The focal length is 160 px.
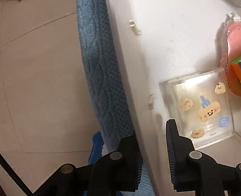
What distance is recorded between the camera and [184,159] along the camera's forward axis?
0.250ft

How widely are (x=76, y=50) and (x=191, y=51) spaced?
33.75 inches

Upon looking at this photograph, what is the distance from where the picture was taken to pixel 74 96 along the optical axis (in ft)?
3.130

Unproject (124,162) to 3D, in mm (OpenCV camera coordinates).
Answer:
(1, 35, 83)

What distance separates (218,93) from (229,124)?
0.046 m

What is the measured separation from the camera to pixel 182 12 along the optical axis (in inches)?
5.73

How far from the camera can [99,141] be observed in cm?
92.2

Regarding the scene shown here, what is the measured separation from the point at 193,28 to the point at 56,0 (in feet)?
3.463

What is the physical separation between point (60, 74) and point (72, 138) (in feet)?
1.340

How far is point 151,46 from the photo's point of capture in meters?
0.158

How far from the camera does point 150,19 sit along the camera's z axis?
0.502ft

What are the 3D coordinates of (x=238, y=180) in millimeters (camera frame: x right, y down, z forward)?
(53, 42, 54)

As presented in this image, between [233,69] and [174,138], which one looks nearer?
[174,138]

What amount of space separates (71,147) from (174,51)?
1030 mm

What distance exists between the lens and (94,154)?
2.957 ft

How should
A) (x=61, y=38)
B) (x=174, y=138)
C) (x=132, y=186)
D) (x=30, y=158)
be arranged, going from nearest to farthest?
1. (x=132, y=186)
2. (x=174, y=138)
3. (x=61, y=38)
4. (x=30, y=158)

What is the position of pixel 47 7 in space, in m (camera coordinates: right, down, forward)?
(-0.530, -0.580, 0.888)

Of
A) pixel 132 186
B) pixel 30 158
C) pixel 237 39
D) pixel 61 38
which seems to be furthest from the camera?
pixel 30 158

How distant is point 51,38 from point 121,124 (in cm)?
95.7

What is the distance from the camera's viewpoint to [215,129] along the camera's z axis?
14.9cm

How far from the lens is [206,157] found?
0.071 m

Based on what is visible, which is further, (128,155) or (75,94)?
(75,94)

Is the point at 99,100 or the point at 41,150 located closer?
the point at 99,100
